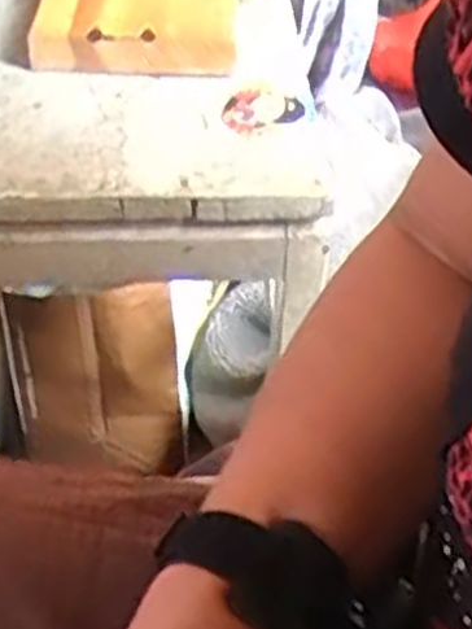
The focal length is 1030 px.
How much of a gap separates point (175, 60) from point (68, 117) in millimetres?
94

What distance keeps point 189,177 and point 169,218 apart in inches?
1.10

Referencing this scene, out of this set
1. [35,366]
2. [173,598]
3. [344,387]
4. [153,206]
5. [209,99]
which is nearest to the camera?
[173,598]

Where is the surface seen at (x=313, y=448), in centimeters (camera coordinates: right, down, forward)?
(2.6, 4.5, 35.2)

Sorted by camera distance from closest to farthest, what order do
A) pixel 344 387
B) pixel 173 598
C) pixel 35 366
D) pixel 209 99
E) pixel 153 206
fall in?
pixel 173 598, pixel 344 387, pixel 153 206, pixel 209 99, pixel 35 366

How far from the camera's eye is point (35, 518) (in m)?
0.395

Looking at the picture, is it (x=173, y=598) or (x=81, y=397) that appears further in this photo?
(x=81, y=397)

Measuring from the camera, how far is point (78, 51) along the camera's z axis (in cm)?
69.7

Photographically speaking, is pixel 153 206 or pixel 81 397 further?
pixel 81 397

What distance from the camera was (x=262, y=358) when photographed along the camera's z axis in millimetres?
943

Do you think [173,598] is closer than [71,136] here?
Yes

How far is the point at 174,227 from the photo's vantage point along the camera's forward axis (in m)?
0.603

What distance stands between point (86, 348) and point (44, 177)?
0.325m

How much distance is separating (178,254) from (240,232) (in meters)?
0.040

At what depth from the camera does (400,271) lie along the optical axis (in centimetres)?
38.6

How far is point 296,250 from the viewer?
2.049 ft

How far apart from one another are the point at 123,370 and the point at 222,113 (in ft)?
1.095

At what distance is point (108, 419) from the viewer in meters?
0.957

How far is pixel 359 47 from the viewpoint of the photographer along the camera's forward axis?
40.88 inches

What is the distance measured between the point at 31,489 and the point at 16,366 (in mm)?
531

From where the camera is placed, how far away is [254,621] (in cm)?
32.5

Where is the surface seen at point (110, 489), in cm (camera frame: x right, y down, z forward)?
(-5.0, 7.0, 42.0)

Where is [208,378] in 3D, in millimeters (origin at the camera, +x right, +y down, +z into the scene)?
(-26, 59, 964)
